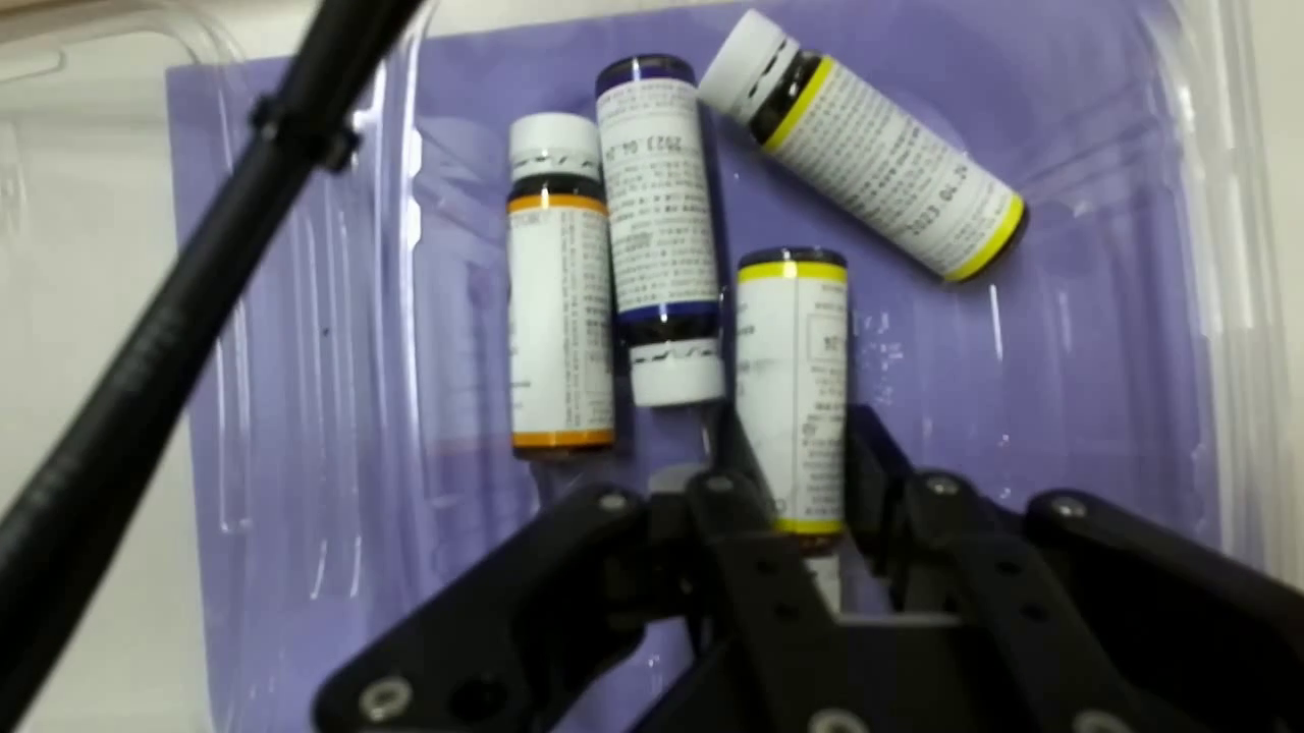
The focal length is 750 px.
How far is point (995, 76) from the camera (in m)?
0.19
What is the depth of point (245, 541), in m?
0.19
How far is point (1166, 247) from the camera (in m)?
0.19
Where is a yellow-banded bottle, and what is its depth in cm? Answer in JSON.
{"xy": [792, 376], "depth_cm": 15.7}
